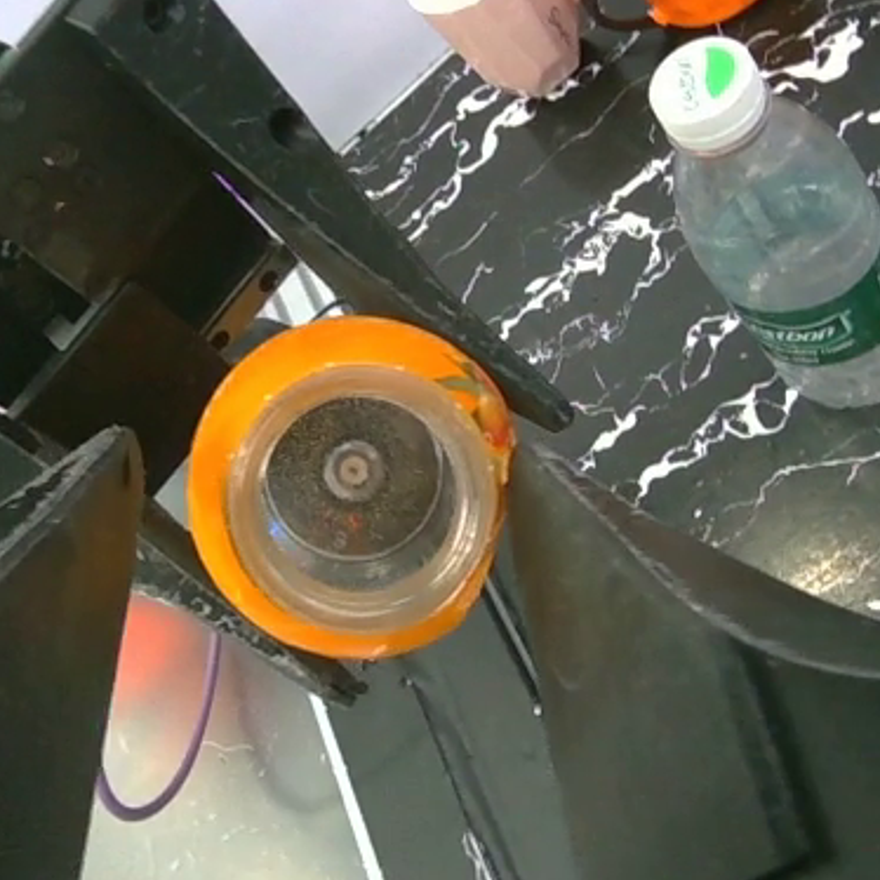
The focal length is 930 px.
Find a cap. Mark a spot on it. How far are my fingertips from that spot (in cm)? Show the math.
Where the fingertips would meet: at (313, 455), depth ≈ 14.9 cm
Cap: at (709, 95), depth ≈ 28.0 cm
Ahead = object depth - fingertip depth = 28.0 - 14.9 = 13.1 cm
Right of the fingertips ≈ 11.9 cm
Down from the fingertips ≈ -9.2 cm
Distance = √(ahead² + right² + down²) = √(13.1² + 11.9² + (-9.2)²) = 19.9 cm
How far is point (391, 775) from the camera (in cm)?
50.2
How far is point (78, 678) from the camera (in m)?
0.12
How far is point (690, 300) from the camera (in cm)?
50.8
